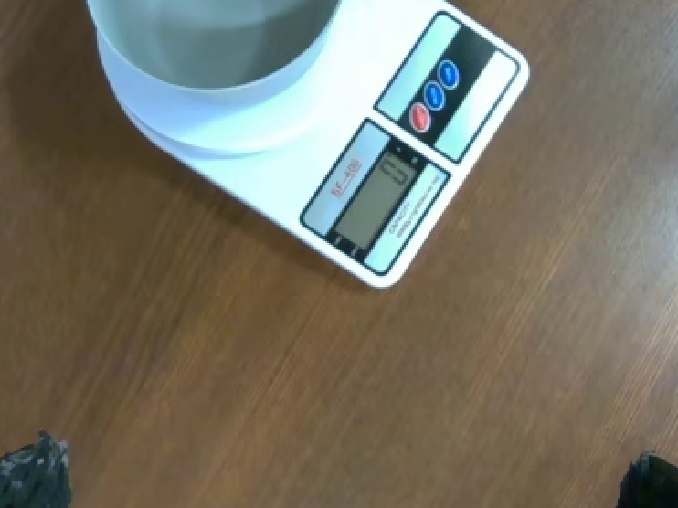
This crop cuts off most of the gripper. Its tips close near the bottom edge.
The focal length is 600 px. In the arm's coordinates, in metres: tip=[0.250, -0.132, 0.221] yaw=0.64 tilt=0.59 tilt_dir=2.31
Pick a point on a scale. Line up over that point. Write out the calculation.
Scale: pixel (346, 154)
Spot straight below the gripper: (379, 390)
Gap right in the image ≈ -0.017 m
Gap up in the image ≈ 0.126 m
Image right, in the arm's axes = (cos(yaw), sin(yaw)) = (cos(0.64), sin(0.64)) = (0.802, 0.597)
Image up, in the arm's axes = (-sin(yaw), cos(yaw)) = (-0.597, 0.802)
Move = gap right · image right + gap up · image up = -0.017 · (0.802, 0.597) + 0.126 · (-0.597, 0.802) = (-0.089, 0.091) m
Target = tip + move = (0.250, -0.132) + (-0.089, 0.091) = (0.161, -0.041) m
Length of the move = √((-0.089)² + 0.091²) = 0.127 m
Already lined up (within 0.02 m)? 0.127 ≥ 0.02, so no
